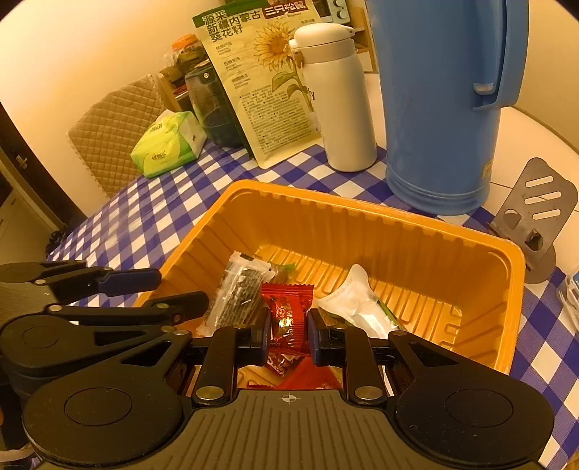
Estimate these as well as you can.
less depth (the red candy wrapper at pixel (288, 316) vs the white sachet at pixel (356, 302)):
The red candy wrapper.
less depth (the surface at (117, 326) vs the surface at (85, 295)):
The surface at (117, 326).
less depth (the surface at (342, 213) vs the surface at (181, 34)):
The surface at (342, 213).
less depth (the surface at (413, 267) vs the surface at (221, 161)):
The surface at (413, 267).
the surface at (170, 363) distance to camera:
6.7 cm.
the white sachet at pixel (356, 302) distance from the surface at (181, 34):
132.2 cm.
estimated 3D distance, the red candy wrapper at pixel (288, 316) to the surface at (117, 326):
8.8 cm.
